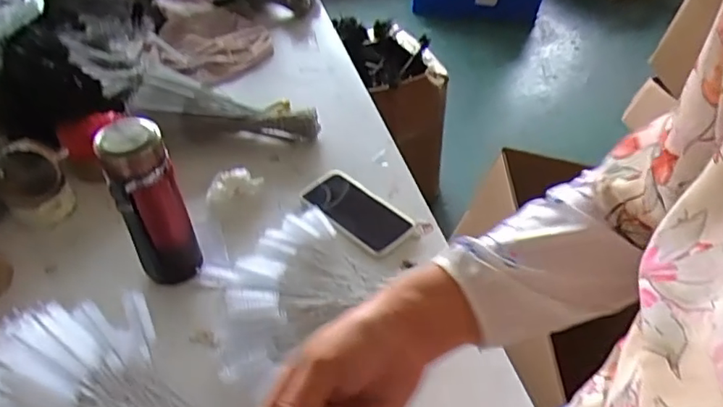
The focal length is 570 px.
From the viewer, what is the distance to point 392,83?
4.714ft

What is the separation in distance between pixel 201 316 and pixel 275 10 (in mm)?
736

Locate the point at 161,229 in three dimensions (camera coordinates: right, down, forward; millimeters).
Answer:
(-230, 30, 656)

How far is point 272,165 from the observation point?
2.902ft

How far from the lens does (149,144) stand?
59.0cm

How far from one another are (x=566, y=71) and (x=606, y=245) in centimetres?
229.2

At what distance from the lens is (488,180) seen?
110.0cm

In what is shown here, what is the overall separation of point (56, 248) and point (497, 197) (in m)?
0.752

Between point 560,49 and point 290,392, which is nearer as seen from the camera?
point 290,392

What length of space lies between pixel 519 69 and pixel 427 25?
0.437 m

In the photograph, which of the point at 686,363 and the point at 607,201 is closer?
the point at 686,363

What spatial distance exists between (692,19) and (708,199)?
1.361m

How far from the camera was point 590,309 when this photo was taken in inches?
14.57

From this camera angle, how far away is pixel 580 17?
254.8cm

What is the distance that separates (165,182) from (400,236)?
30.9 centimetres

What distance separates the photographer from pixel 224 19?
1137 mm

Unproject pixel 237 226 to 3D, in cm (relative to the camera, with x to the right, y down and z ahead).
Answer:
(-17.4, 3.2, 80.4)

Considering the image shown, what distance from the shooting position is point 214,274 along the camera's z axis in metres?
0.695

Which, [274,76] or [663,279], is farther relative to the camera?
[274,76]

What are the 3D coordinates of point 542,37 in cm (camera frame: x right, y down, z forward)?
(79.0, -72.7, 250.2)

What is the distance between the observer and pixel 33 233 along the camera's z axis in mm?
765

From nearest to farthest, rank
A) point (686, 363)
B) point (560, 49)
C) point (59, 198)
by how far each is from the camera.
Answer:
point (686, 363) < point (59, 198) < point (560, 49)

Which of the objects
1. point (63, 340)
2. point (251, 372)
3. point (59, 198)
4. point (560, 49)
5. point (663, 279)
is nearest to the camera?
point (663, 279)
